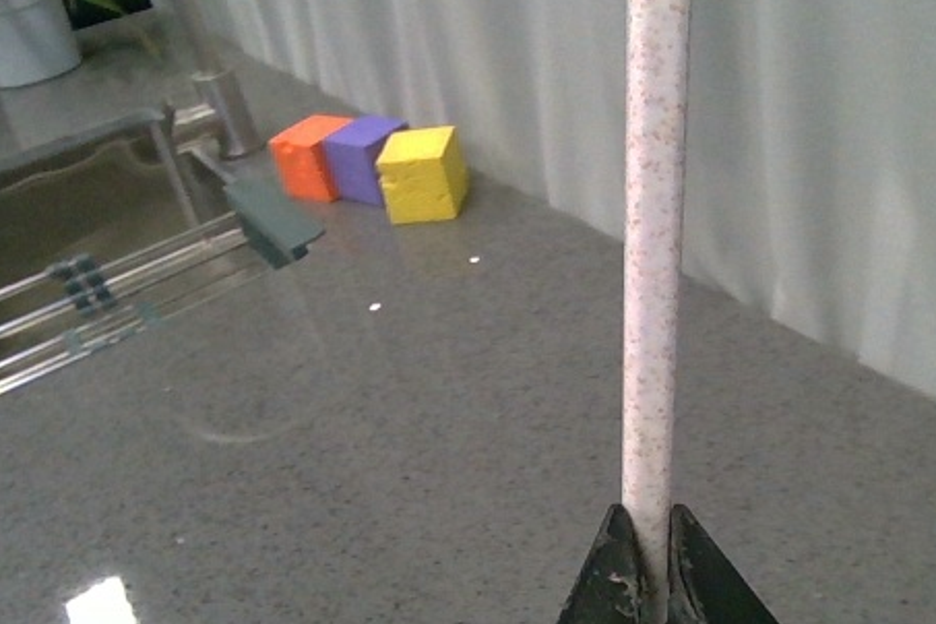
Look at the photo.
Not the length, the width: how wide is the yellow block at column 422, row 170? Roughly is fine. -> 77 millimeters
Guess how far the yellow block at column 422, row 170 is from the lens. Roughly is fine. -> 704 millimeters
